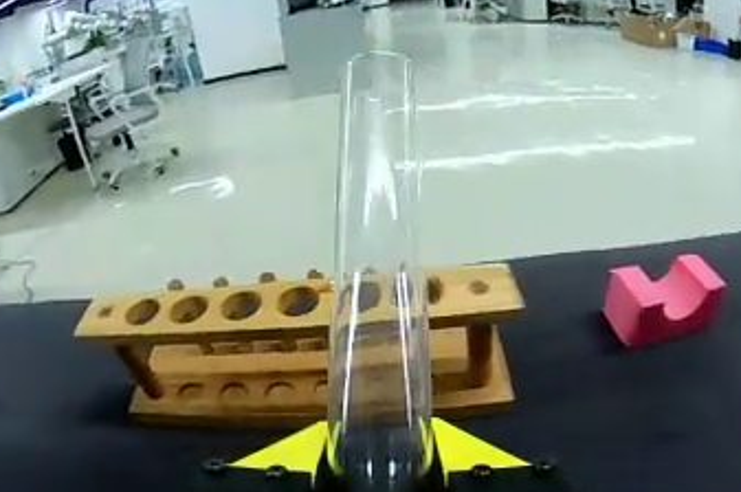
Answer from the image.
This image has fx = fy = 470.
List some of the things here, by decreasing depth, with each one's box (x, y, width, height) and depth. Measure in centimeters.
1. cardboard box: [620, 13, 55, 35], 470.8 cm
2. white office chair: [84, 35, 96, 156], 273.0 cm
3. wooden test tube rack: [75, 264, 448, 162], 28.6 cm
4. pink U-shaped block: [602, 255, 124, 92], 26.3 cm

